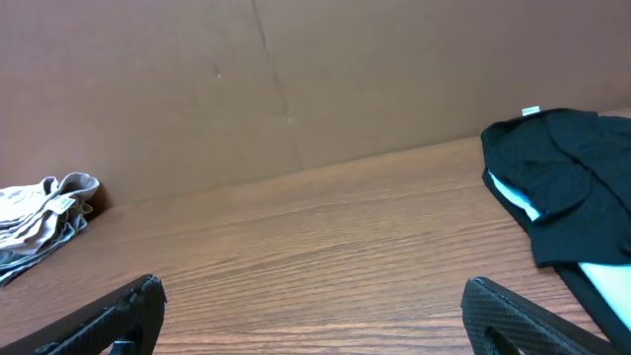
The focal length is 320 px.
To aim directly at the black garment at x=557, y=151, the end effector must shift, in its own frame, down.
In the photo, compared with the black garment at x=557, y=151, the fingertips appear lower.
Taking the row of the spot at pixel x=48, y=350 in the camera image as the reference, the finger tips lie above it.
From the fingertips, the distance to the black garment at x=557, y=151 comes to 0.430 metres.
